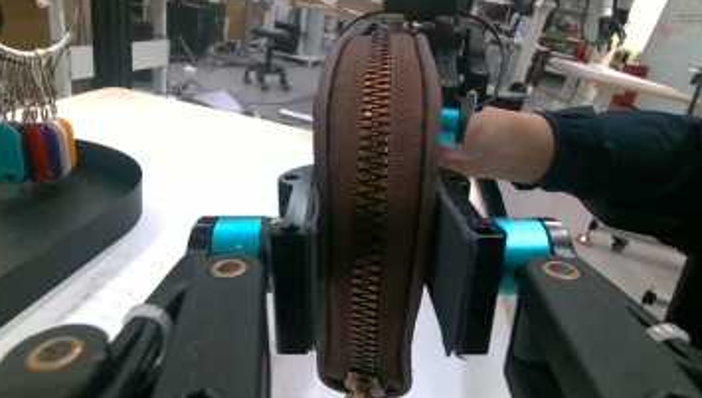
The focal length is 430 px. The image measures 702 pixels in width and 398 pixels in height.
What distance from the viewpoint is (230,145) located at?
50.0 cm

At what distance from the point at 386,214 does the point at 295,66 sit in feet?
14.227

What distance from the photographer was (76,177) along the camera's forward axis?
35.8 cm

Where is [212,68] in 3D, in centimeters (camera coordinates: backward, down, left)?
(-353.7, -109.4, 116.4)

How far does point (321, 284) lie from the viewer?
92mm

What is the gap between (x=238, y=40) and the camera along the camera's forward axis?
386.8cm

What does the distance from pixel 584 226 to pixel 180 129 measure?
2.207 metres

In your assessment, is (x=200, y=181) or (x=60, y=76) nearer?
(x=200, y=181)

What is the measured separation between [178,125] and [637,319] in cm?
54.3

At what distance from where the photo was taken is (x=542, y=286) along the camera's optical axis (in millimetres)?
69

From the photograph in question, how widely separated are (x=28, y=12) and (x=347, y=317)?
2642 mm

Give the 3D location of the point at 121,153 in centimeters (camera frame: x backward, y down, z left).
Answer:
(-35.4, -3.9, 19.5)

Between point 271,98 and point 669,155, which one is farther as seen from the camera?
point 271,98

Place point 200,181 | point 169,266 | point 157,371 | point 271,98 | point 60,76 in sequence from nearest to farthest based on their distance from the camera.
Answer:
point 157,371 < point 169,266 < point 200,181 < point 60,76 < point 271,98

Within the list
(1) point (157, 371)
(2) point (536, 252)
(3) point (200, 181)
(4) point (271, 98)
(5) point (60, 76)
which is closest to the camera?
(1) point (157, 371)

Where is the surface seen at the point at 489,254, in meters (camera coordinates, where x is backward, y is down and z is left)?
(-0.078, 0.010, -0.025)

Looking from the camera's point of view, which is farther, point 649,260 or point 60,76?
point 649,260

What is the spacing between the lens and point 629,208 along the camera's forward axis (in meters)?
0.387

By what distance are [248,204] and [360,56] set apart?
0.304 m

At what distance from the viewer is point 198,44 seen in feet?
11.412

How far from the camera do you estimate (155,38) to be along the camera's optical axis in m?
2.374

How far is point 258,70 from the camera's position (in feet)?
11.339

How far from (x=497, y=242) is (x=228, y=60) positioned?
155.12 inches
